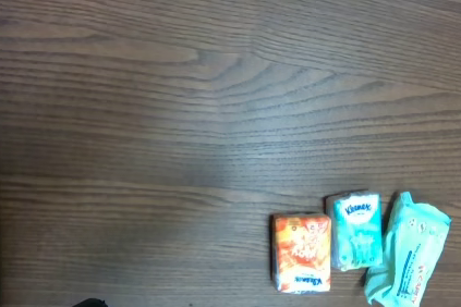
> If the orange tissue pack at x=301, y=232 is going to bump into the teal wipes pack at x=417, y=224 by moving sideways, it has to move which way in the picture, left or right?
[A] right
[B] left
[A] right
> Which side of the teal wipes pack at x=417, y=224, right or left, should a spoon go if it must sit between the teal wipes pack at x=417, y=224 and the orange tissue pack at x=301, y=232 in the picture?
[A] left
[B] right
[A] left
